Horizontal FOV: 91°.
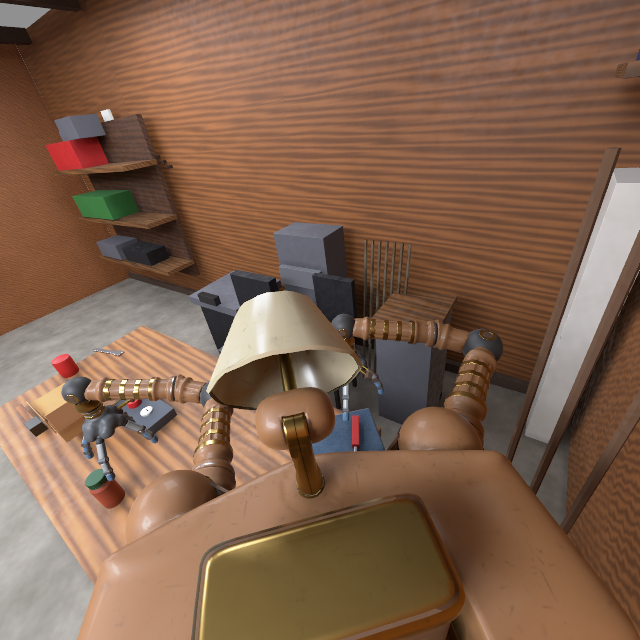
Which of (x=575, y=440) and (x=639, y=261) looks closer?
(x=639, y=261)

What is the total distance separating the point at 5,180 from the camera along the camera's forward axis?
4035 mm

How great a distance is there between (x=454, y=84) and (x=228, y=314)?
2252 millimetres

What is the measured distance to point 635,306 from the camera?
148.9cm

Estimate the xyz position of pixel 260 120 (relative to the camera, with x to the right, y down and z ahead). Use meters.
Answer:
(-0.475, -1.593, 2.508)

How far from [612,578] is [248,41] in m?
3.408

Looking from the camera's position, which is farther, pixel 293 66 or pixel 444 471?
pixel 293 66

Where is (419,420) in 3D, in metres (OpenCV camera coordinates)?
(0.179, 0.181, 0.566)

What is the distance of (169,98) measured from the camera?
9.581 feet

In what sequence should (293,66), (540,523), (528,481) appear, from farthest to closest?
1. (293,66)
2. (528,481)
3. (540,523)

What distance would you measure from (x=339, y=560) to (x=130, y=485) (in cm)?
128.1

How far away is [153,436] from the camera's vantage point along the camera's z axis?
110.8cm

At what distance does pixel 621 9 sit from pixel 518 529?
2049mm

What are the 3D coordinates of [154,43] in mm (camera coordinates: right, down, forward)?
(-1418, -2370, 2692)

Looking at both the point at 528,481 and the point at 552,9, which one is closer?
the point at 552,9

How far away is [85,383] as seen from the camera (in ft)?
3.096

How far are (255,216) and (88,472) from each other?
2.453 m

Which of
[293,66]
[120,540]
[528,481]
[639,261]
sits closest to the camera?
[639,261]

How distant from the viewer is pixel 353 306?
2.251 m

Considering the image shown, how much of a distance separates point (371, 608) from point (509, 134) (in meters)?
2.140

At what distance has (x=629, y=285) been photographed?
2.048 ft

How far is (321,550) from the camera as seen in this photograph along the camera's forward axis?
32.4cm

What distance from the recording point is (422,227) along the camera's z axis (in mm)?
2230
